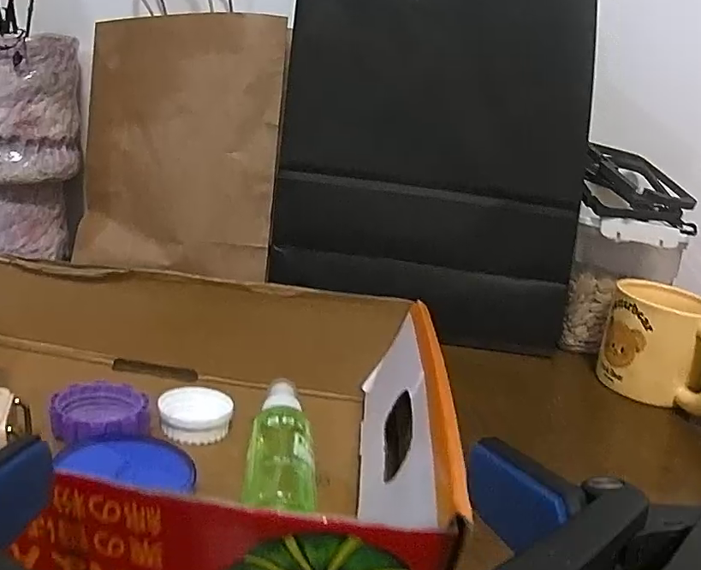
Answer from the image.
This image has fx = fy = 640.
How far are the point at (192, 145) and the point at (585, 375) from each other? (in centimetres) Roughly is fine.
Answer:
~41 centimeters
How far are the point at (319, 475) and the point at (332, 318) from each other? (in centimetres) Roughly is fine.
Answer:
~11 centimeters
How far are the point at (665, 440) and the point at (176, 304) from each other? (in centimetres) Roughly is fine.
Answer:
~35 centimeters
I need to know: is the point at (585, 375) over 21 centimeters from the camera? Return a boolean.
Answer:
true
the point at (319, 475) or the point at (665, 440) nearer to camera
Answer:
the point at (319, 475)
Say whether the point at (176, 304) is located less than 90 centimeters from the camera that shot this. Return a boolean.
Answer:
true
What's the distance to the point at (192, 145) from the camera position? (in centimetres) Roughly is fine.
Answer:
~57 centimeters
Depth to the point at (332, 318), please. (in centimetres) Roughly is fine.
Answer:
~40 centimeters
